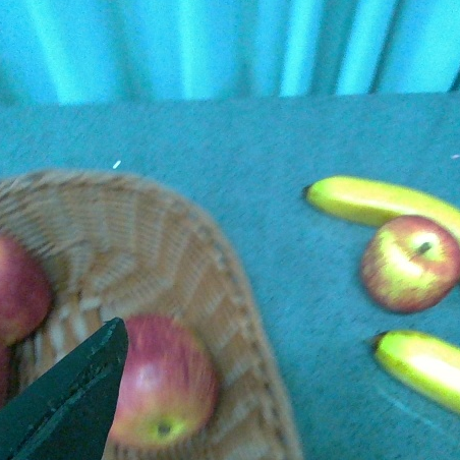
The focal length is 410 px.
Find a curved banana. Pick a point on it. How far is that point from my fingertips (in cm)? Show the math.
Where the fingertips would meet: at (289, 324), depth ~ 10.2 cm
Curved banana: at (429, 364), depth ~ 26.3 cm
Ahead = object depth - fingertip depth = 26.3 - 10.2 = 16.1 cm
Right of the fingertips ~ 10.5 cm
Down from the fingertips ~ 6.0 cm
Straight-line distance = sqrt(ahead**2 + right**2 + down**2) = sqrt(16.1**2 + 10.5**2 + 6.0**2) = 20.1 cm
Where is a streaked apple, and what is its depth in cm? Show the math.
Pixel: (413, 261)
Edges: (374, 299), (445, 228)
Size in pixels = sqrt((445 - 374)**2 + (299 - 228)**2) = 100 px
Actual size ~ 7.4 cm
Depth = focal length * actual size / size in pixels = 410 * 7.4 / 100 = 30.3 cm
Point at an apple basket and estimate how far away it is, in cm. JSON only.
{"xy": [124, 247], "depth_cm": 31.9}
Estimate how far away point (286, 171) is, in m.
0.413
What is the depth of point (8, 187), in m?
0.288
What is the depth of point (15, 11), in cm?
38.9
